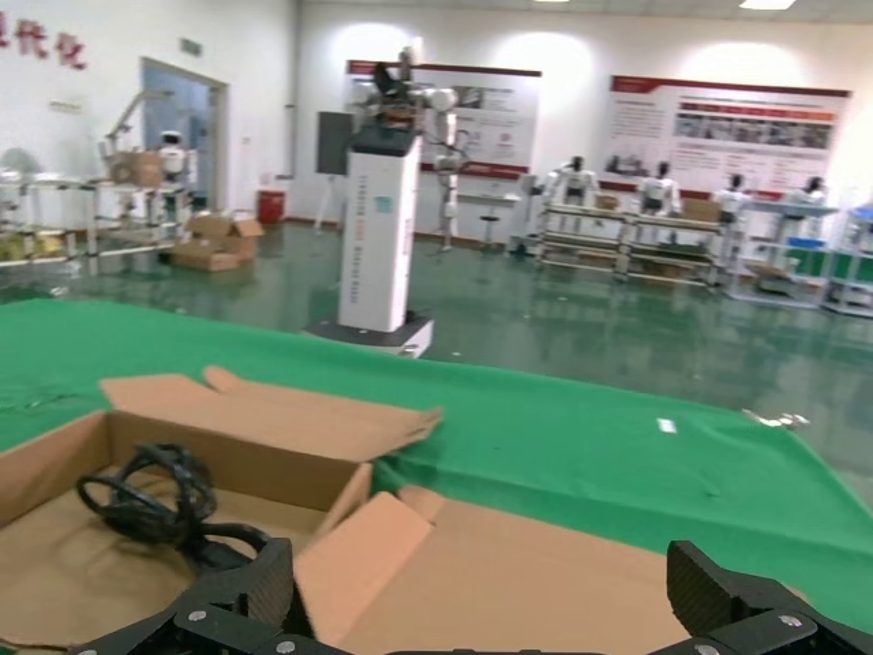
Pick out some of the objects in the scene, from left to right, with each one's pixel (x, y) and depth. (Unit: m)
- black cable: [131, 512]; 0.364 m
- small cardboard box: [141, 169]; 4.375 m
- white humanoid robot: [179, 164]; 4.966 m
- small cardboard box: [203, 254]; 4.741 m
- red bin: [270, 204]; 7.082 m
- small cardboard box: [293, 464]; 0.438 m
- white humanoid robot: [393, 118]; 2.579 m
- small cardboard box: [420, 569]; 0.363 m
- wall poster: [497, 111]; 6.556 m
- white humanoid robot: [570, 182]; 6.358 m
- metal workbench: [598, 243]; 6.290 m
- small cardboard box: [603, 201]; 6.340 m
- white humanoid robot: [659, 195]; 6.096 m
- small cardboard box: [701, 210]; 6.006 m
- white humanoid robot: [733, 201]; 5.914 m
- wall poster: [778, 138]; 6.069 m
- white humanoid robot: [790, 225]; 5.800 m

